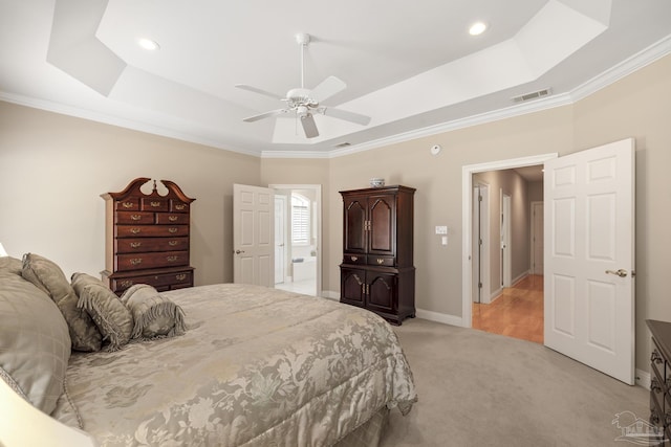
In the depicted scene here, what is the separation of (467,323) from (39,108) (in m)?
5.41

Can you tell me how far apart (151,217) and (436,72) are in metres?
3.57

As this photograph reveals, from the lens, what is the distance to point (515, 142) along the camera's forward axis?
362 centimetres

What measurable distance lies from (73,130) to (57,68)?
3.24 ft

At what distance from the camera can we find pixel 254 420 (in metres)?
1.21

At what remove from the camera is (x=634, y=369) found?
256 cm

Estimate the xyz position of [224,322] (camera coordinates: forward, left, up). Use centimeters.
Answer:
(180, 63, -57)

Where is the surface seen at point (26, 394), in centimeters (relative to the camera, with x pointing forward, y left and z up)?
(83, 81, -45)

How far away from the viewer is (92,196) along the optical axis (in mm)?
3639

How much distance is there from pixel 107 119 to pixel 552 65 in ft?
15.4

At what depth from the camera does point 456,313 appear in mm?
4066

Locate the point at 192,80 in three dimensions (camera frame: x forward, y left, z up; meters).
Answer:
(3.55, 1.61, 1.62)

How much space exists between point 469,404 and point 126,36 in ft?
13.3

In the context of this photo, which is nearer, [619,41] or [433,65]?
[619,41]

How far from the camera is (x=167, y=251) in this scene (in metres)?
3.73

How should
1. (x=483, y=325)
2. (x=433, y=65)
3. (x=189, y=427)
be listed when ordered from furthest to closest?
(x=483, y=325) > (x=433, y=65) > (x=189, y=427)

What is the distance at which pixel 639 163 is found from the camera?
2607 mm

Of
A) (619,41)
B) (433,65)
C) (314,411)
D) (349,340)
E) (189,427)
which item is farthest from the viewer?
(433,65)

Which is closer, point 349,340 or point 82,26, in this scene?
point 349,340

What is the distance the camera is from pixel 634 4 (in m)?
2.03

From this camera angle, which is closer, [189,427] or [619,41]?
[189,427]

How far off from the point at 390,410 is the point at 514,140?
317 cm

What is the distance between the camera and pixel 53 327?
1.08 m
